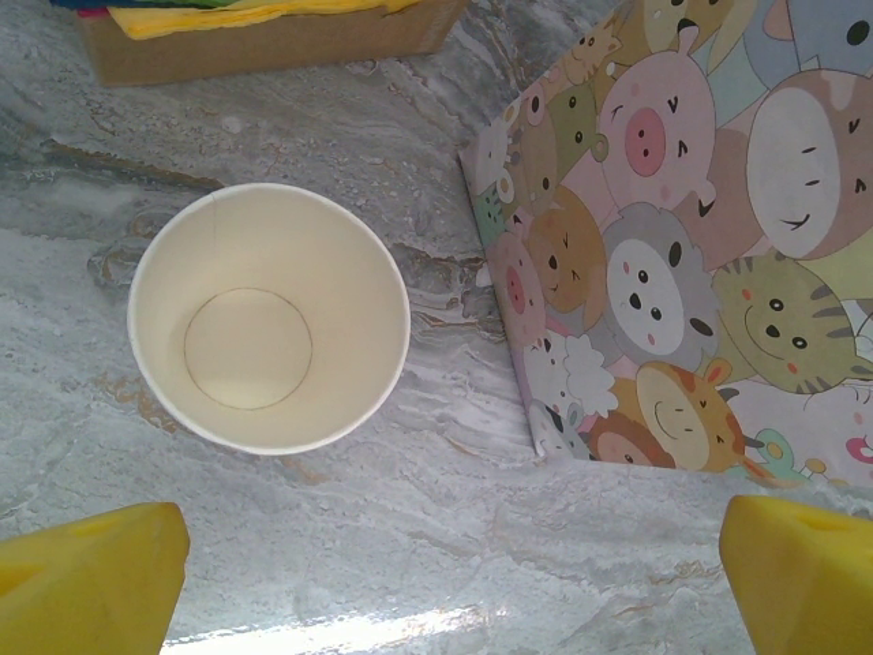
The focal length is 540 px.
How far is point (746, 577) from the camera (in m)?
0.086
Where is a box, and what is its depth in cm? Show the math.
Location: (287, 41)
Opposite edges: (87, 51), (444, 36)
Apparent span = √((444 − 87)² + (51 − 36)²) = 357 px
Real span ≈ 20.0 cm
Depth = focal length × real span / apparent span = 540 × 20.0 / 357 = 30.3 cm
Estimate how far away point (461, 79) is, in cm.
36.9
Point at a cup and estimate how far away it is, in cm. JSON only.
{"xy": [268, 310], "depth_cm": 27.2}
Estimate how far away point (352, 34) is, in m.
0.301
